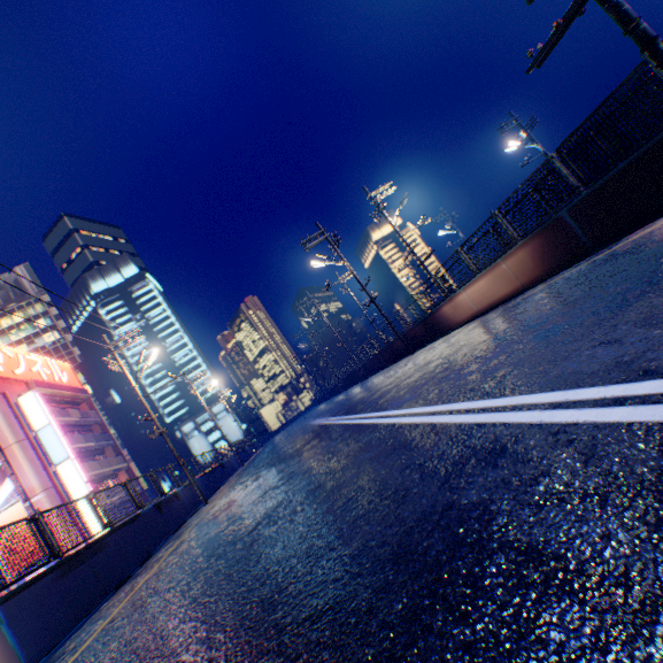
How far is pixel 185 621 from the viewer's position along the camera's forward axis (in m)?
3.39

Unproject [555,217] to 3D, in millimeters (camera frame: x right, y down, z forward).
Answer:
(5830, -2943, 9683)

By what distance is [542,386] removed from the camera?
3054 mm

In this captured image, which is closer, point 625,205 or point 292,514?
point 292,514

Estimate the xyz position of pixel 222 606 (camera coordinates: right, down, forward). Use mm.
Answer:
(-943, 2379, 3130)

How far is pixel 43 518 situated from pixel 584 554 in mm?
10860

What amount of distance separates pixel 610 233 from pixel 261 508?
9.75 m

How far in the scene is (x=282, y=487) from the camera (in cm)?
703

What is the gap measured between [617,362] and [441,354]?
8.24 metres

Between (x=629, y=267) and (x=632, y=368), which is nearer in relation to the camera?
(x=632, y=368)

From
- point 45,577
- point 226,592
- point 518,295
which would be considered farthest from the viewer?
point 518,295

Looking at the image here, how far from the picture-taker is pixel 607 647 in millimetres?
971

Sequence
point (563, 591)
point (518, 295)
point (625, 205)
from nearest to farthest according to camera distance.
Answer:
1. point (563, 591)
2. point (625, 205)
3. point (518, 295)

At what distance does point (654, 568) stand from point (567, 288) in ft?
22.8

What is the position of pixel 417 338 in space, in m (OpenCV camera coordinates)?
(4.84, 0.43, 20.72)

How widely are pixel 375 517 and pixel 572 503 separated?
1.56 m

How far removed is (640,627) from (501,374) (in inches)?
139

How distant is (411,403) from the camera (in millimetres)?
6313

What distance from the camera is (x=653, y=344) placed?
8.10 feet

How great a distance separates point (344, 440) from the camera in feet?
24.5

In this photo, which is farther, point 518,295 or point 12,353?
point 12,353

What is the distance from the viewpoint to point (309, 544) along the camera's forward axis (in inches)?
124

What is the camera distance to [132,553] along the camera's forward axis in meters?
10.5
